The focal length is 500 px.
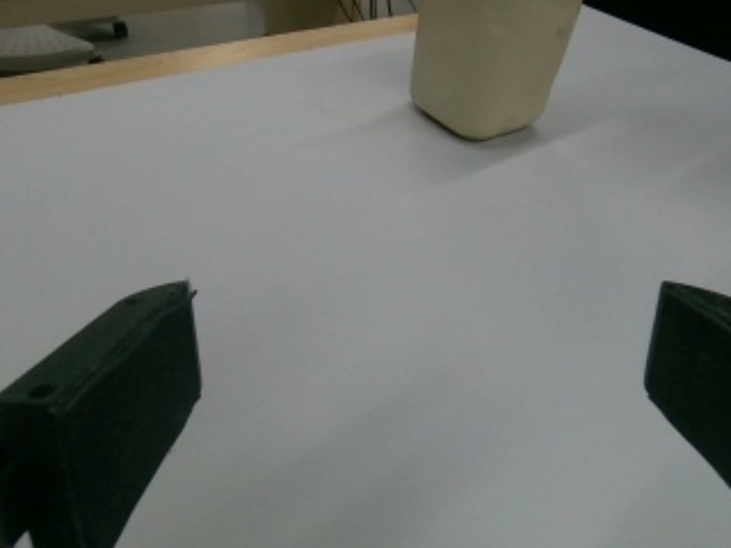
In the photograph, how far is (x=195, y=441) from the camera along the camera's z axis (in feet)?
0.57

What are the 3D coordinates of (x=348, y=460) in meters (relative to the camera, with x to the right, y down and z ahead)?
(-0.006, 0.066, 0.174)

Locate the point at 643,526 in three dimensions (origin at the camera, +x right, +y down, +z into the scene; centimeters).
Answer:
(9.4, 8.6, 16.6)

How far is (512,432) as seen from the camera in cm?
18.7

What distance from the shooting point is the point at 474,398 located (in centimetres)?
19.7

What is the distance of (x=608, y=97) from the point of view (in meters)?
0.42

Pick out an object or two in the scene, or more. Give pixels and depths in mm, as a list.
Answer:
- holder [492, 60]: 298 mm

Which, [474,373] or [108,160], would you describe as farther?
[108,160]

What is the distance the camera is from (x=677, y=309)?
0.271ft

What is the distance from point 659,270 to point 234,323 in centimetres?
22.0

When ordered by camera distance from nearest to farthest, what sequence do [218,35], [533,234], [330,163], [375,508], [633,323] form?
1. [375,508]
2. [633,323]
3. [533,234]
4. [330,163]
5. [218,35]

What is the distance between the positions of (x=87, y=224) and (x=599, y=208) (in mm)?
286

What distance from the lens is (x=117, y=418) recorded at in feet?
0.22

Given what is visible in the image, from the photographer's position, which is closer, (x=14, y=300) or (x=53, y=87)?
(x=14, y=300)

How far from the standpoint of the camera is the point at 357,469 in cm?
17.2

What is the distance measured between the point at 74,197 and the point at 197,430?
16.2 cm

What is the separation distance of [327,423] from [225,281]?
0.283 ft

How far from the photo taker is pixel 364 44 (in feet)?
1.50
